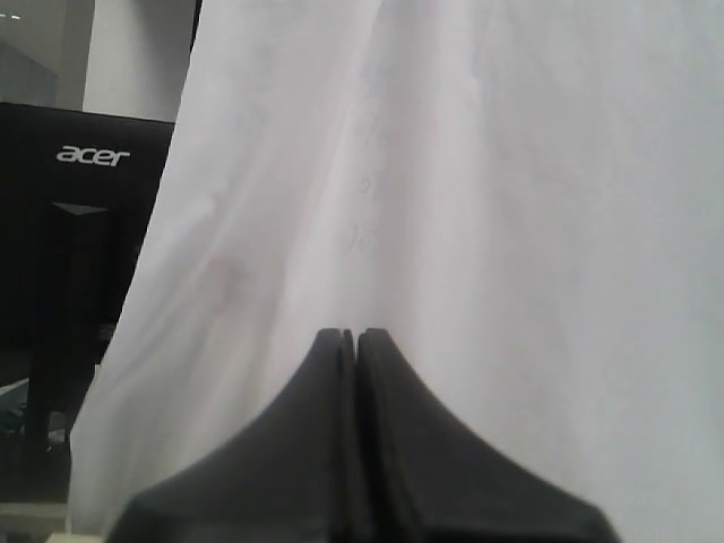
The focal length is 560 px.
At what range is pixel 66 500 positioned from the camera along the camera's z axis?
0.747 meters

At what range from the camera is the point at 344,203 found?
68.4 cm

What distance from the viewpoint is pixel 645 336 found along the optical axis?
2.427 feet

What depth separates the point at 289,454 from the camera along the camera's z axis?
6.8 cm

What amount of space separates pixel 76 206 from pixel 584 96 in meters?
0.712

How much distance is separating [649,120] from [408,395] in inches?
30.17

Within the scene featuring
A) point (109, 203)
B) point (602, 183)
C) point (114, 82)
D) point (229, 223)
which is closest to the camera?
point (229, 223)

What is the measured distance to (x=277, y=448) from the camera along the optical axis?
70 mm

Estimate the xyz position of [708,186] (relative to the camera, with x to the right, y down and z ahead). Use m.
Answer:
(0.459, -0.079, 0.740)

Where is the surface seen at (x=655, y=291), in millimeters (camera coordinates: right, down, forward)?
(389, 59, 740)

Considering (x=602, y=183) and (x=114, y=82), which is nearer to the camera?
(x=602, y=183)

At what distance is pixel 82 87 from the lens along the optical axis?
2560mm

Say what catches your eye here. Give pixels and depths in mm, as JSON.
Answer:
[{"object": "black Acer monitor", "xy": [79, 226], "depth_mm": 770}]

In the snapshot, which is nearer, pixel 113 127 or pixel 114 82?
pixel 113 127

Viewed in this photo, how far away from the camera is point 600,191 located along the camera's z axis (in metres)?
0.729

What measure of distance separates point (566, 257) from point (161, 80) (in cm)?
241.3

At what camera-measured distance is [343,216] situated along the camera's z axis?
68.4 centimetres

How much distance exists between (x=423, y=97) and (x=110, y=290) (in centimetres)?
52.8
